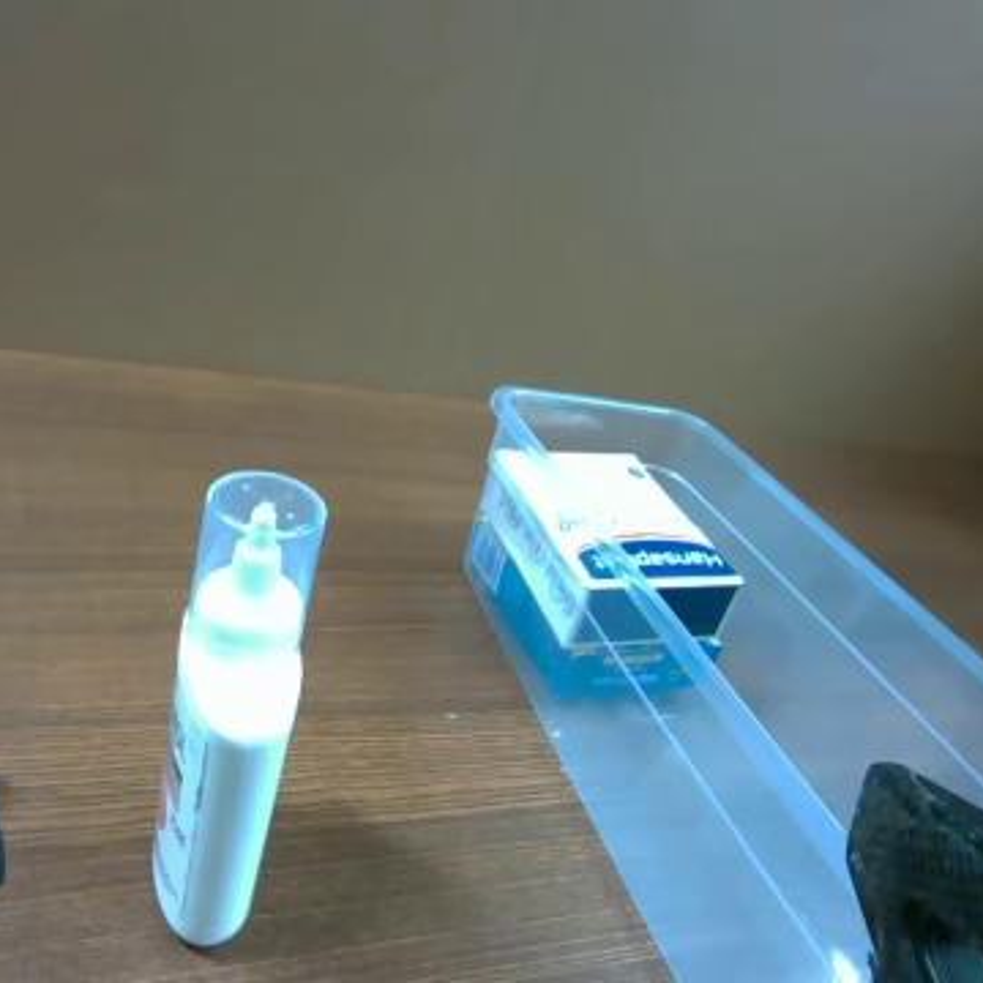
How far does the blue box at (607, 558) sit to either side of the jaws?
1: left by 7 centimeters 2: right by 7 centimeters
2
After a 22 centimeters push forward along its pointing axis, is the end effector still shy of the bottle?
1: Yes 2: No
2
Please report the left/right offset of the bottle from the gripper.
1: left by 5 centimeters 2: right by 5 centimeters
1
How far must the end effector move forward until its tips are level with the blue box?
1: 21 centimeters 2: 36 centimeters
1
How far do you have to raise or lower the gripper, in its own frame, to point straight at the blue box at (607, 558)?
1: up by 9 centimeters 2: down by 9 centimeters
2
